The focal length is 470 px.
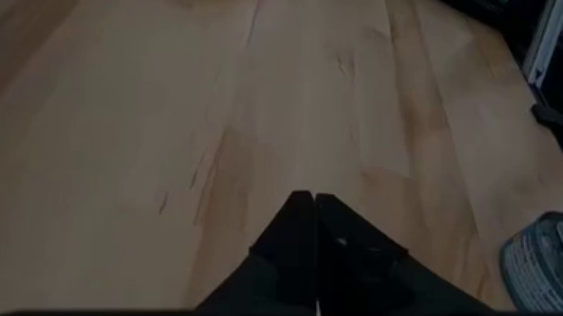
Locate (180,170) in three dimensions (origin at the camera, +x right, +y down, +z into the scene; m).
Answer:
(-0.051, 0.006, 0.240)

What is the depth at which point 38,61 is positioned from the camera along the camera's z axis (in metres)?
0.244

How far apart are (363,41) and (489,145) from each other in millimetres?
143

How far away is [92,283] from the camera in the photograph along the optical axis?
18.5cm

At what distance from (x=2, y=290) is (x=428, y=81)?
1.212ft

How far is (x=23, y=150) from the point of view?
20.8 cm

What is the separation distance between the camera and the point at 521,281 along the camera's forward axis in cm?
28.5

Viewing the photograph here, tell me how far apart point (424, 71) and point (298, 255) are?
40.0 centimetres

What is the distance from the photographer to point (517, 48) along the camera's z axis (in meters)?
0.589

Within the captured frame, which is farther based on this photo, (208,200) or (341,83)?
(341,83)

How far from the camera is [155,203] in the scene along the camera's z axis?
0.221 meters

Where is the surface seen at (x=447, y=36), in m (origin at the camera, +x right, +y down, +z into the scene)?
(0.187, -0.136, 0.522)

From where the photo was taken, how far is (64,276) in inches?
7.19

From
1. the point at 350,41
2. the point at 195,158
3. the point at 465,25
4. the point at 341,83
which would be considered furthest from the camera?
the point at 465,25

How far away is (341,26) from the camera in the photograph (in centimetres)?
42.2

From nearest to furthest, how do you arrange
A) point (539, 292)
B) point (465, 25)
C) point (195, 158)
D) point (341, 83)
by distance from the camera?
point (195, 158), point (539, 292), point (341, 83), point (465, 25)

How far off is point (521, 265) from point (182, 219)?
20.7 cm

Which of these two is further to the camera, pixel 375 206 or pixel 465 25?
pixel 465 25

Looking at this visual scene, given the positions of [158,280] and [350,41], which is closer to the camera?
[158,280]

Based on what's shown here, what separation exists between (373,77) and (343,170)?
4.93 inches

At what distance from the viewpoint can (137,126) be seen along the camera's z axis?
0.246m

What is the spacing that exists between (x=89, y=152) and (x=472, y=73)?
15.89 inches

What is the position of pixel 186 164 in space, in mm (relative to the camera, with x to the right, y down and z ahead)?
(-49, 3, 244)
